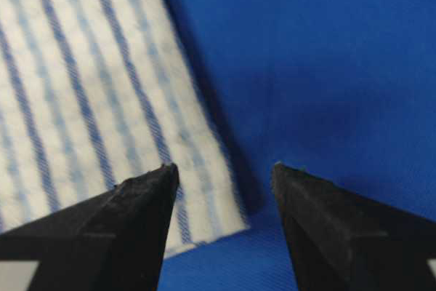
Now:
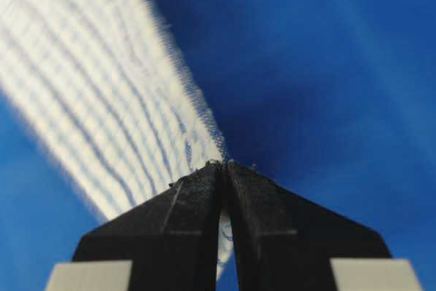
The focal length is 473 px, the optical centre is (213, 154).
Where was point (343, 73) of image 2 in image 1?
out of view
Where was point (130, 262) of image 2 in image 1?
on the gripper
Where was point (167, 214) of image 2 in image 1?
on the gripper
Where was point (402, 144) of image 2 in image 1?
out of view
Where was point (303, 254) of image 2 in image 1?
on the gripper
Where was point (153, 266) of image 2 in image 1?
on the gripper
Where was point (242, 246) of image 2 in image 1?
on the gripper
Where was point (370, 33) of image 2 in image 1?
out of view
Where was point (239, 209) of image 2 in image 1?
on the gripper
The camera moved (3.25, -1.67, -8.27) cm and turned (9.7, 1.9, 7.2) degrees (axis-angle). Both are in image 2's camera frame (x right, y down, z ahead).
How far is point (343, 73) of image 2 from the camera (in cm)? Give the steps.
Match in image 1: out of view, so can't triangulate
Depth by eye ≈ 30.0 cm
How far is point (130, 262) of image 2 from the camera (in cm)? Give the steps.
Match in image 1: it moves with the camera, so can't triangulate
Depth by eye ≈ 7.8 cm
